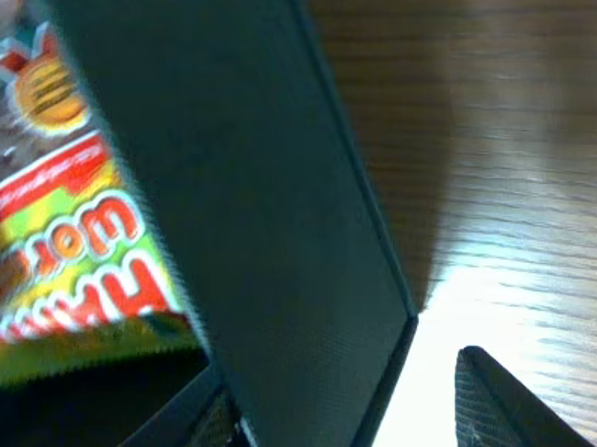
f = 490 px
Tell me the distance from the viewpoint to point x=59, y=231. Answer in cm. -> 14.4 centimeters
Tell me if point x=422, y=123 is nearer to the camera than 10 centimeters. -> No
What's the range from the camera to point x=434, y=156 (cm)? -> 12.9 centimeters
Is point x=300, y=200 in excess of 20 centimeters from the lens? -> No
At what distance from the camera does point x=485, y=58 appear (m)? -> 0.115 meters
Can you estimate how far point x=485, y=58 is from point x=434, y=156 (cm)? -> 2.8 centimeters
